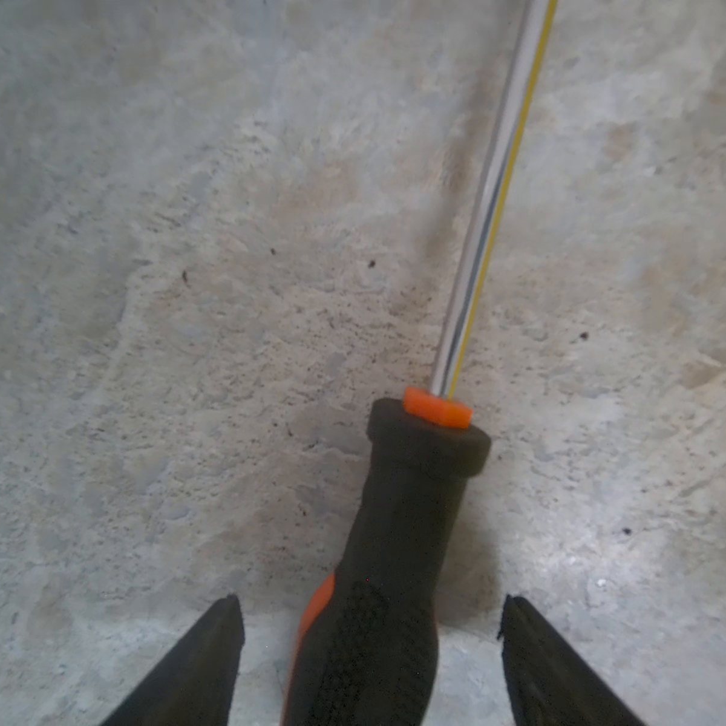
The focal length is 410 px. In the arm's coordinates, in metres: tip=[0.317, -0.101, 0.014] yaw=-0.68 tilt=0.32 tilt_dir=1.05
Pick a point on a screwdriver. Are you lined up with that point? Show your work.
Screwdriver: at (368, 639)
Where the gripper would land: (377, 606)
Offset right in the image ~ -0.001 m
Offset up in the image ~ 0.006 m, ignoring height (the point only appears below the landing spot because of the viewpoint)
Image right, in the arm's axes = (cos(yaw), sin(yaw)) = (cos(-0.68), sin(-0.68)) = (0.778, -0.629)
Image up, in the arm's axes = (-sin(yaw), cos(yaw)) = (0.629, 0.778)
Move = offset right * image right + offset up * image up = -0.001 * (0.778, -0.629) + 0.006 * (0.629, 0.778) = (0.003, 0.005) m
Goal = tip + move = (0.317, -0.101) + (0.003, 0.005) = (0.320, -0.096) m
Distance to move = sqrt(0.003**2 + 0.005**2) = 0.006 m
Lined up (within 0.02 m)? 0.006 < 0.02, so yes
